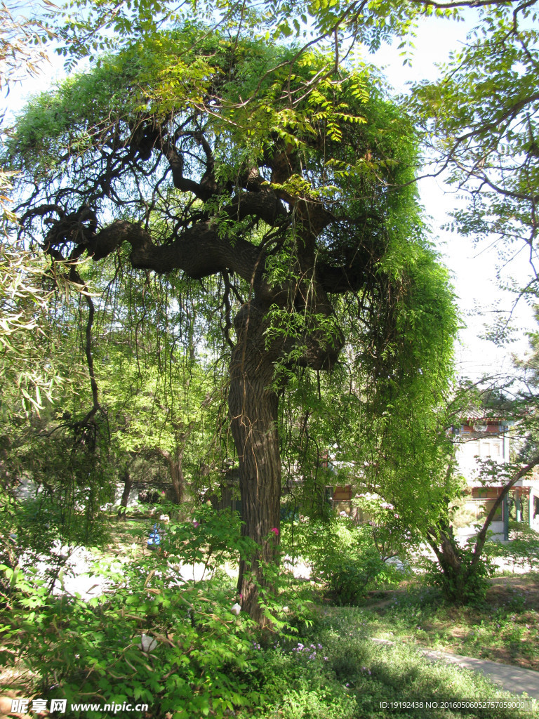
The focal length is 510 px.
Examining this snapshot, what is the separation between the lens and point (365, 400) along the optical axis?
584 cm

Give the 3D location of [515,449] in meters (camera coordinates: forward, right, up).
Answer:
(12.73, 6.18, -2.27)

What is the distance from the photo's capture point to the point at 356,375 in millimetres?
5430

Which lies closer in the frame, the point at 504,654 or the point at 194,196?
the point at 504,654

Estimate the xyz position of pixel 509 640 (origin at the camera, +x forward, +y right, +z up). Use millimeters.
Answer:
(5855, 2778, -3241)

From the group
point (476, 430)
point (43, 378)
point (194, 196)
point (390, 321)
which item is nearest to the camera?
point (43, 378)

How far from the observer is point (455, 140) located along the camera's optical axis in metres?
4.15

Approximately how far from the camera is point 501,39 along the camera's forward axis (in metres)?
3.46

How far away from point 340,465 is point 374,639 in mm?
1850

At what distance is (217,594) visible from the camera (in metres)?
3.23

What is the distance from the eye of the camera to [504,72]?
3381mm

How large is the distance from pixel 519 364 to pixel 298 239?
5.00m

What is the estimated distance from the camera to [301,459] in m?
5.17

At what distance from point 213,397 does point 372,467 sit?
1665mm

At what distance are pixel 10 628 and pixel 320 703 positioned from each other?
2.09 m

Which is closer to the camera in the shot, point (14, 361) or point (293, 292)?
point (14, 361)

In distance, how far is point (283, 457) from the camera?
5184mm

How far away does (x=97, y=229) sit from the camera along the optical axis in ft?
19.3

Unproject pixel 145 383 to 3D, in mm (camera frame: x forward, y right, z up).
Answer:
(10703, -2617, -497)

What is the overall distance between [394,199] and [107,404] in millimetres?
8980

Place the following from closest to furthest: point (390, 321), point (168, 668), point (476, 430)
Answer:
1. point (168, 668)
2. point (390, 321)
3. point (476, 430)

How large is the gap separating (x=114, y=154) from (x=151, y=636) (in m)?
4.76
